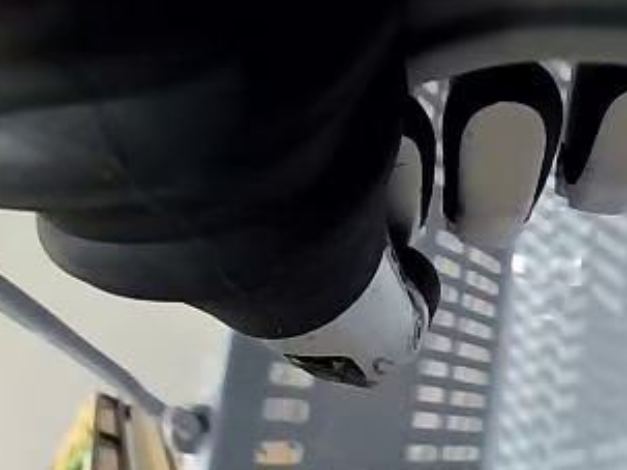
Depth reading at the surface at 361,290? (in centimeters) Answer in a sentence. The distance between the lens and the surface at 361,290 is 8.6cm.
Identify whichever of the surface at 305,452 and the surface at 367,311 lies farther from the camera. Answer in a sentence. Between the surface at 305,452 and the surface at 367,311, the greater distance from the camera belongs to the surface at 305,452.
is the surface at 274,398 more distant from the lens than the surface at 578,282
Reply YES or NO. NO.
